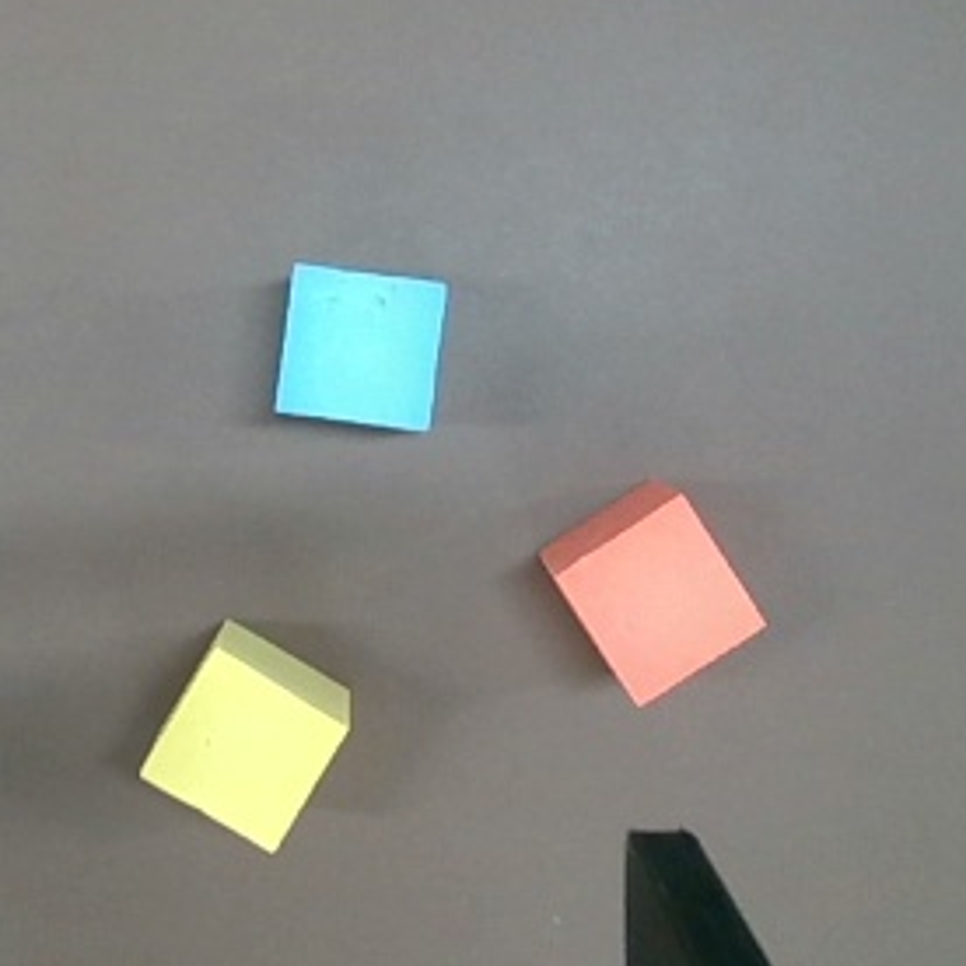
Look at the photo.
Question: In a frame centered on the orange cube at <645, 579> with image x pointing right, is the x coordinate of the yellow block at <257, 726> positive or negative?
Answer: Negative.

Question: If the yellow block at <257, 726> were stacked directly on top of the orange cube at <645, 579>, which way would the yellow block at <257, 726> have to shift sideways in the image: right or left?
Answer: Right.

